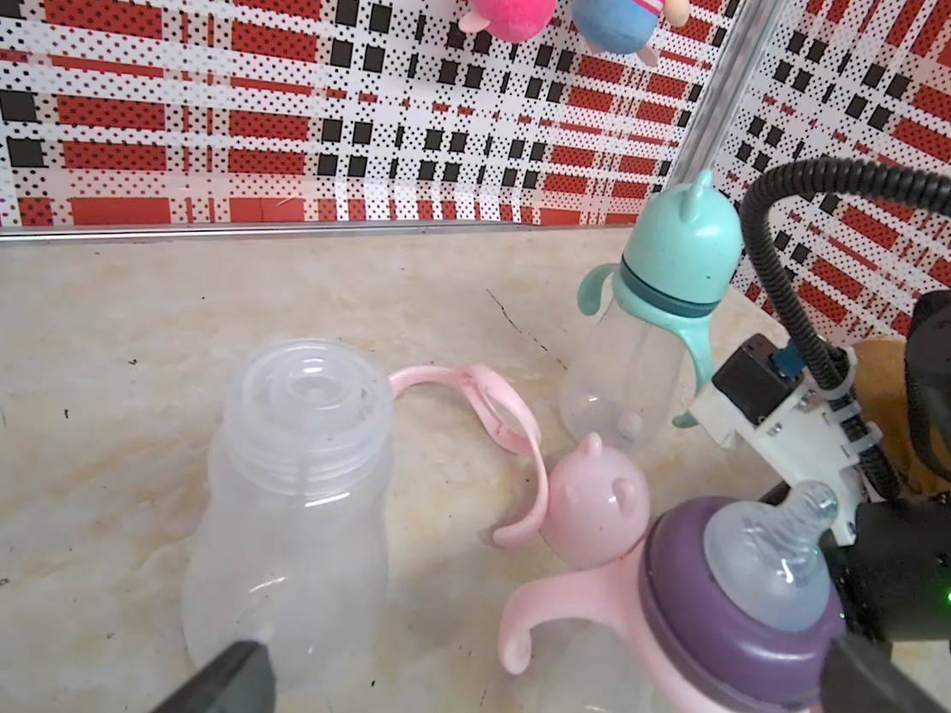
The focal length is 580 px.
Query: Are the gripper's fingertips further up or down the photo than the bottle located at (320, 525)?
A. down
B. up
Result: A
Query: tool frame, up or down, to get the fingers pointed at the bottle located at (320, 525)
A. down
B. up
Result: A
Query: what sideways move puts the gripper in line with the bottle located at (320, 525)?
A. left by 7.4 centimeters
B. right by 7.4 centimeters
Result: A
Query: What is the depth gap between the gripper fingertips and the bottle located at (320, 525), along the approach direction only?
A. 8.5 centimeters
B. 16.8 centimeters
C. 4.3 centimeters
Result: A
